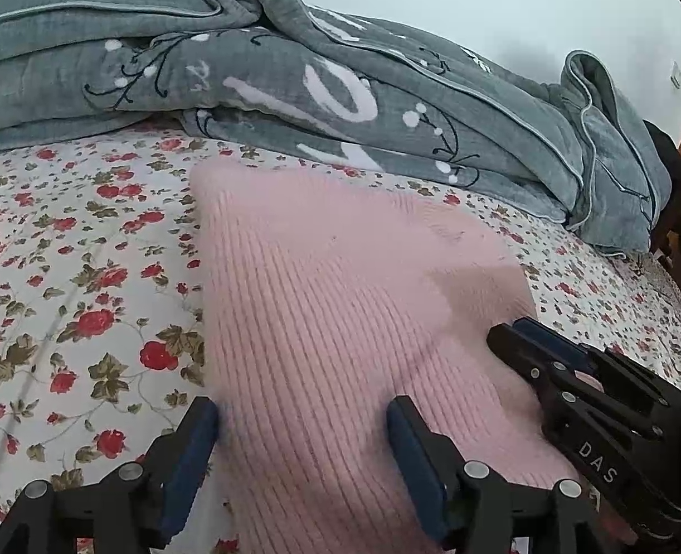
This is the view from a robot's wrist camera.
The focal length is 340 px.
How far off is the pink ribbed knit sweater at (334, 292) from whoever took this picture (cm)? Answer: Around 14.7 cm.
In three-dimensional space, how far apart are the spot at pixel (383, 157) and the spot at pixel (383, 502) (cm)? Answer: About 38.2 cm apart.
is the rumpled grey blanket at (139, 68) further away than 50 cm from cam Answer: nope
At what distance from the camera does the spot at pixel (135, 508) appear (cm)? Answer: 5.2 cm or so.
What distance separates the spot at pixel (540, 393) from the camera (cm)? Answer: The spot at pixel (540, 393) sits about 13.3 cm away.
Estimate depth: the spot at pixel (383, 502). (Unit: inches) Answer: Roughly 3.4 in.
